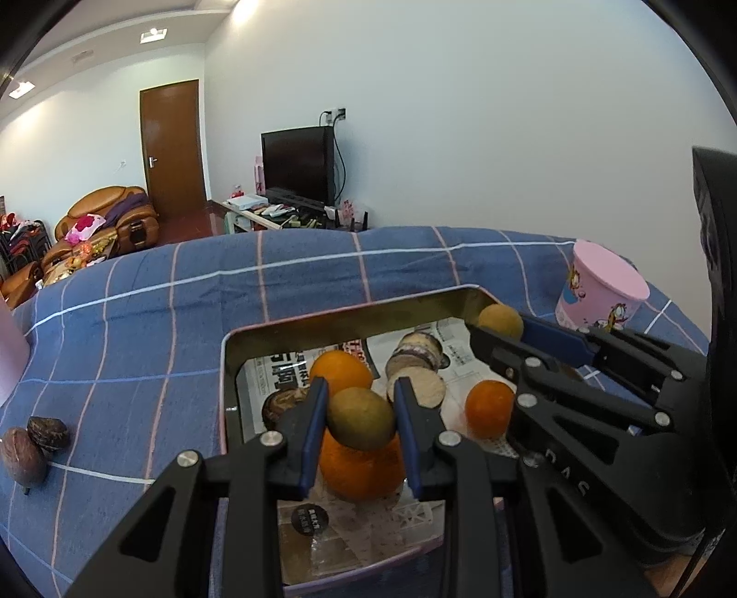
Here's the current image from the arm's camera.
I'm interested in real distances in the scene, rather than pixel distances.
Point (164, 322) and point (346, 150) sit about 1.463 m from each other.
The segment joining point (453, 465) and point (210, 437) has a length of 0.151 m.
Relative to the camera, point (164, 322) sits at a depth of 0.211 m.
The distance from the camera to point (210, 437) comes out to 0.149 m.
